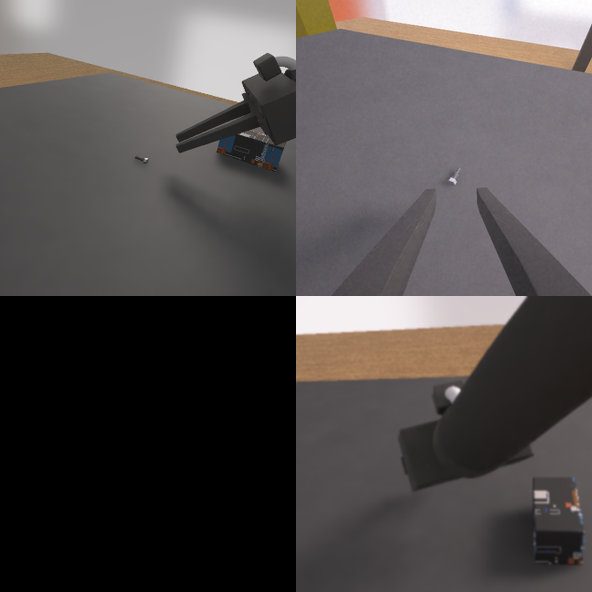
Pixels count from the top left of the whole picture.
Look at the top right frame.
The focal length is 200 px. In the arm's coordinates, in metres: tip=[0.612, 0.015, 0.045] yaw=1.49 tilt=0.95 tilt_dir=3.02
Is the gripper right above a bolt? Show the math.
Bolt: pixel (454, 176)
Where the gripper would land if lowered vertically: (454, 223)
Error right in the picture ≈ 0.001 m
Error up in the picture ≈ 0.048 m
Picture right, in the arm's axes = (cos(yaw), sin(yaw)) = (cos(1.49), sin(1.49)) = (0.081, 0.997)
Picture up, in the arm's axes = (-sin(yaw), cos(yaw)) = (-0.997, 0.081)
Move = error right * picture right + error up * picture up = 0.001 * (0.081, 0.997) + 0.048 * (-0.997, 0.081) = (-0.048, 0.005) m
Target = tip + move = (0.612, 0.015) + (-0.048, 0.005) = (0.564, 0.020) m
Distance to move = sqrt((-0.048)^2 + 0.005^2) = 0.048 m
Lined up (within 0.02 m)? 0.048 >= 0.02, so no
